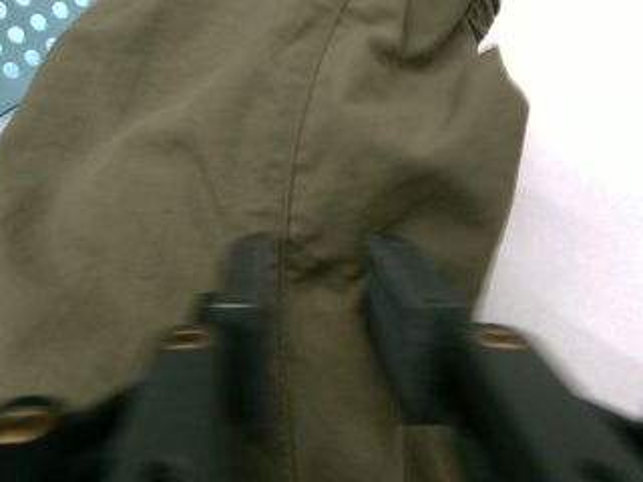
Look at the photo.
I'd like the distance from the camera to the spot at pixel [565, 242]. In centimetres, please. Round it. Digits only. 17
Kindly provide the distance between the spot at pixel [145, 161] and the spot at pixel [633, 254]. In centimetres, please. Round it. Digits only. 17
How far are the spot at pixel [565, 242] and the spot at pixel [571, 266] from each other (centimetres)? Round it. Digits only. 1
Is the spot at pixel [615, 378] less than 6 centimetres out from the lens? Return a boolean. False
